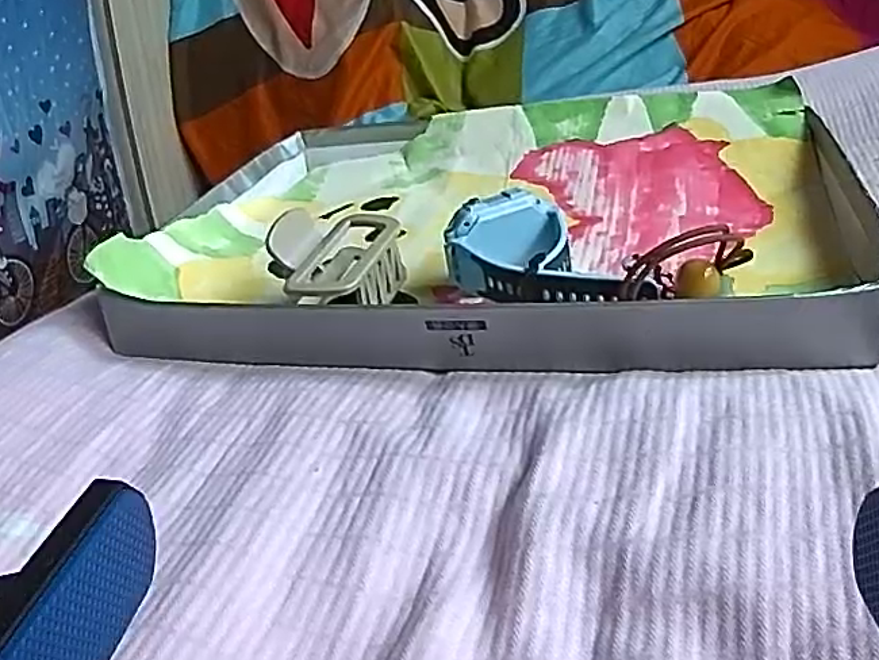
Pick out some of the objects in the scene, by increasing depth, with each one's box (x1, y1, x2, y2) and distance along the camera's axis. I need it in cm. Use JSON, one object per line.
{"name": "blue wristwatch", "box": [445, 187, 661, 303], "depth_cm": 37.1}
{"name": "brown beaded hair tie", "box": [618, 225, 753, 300], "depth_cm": 38.3}

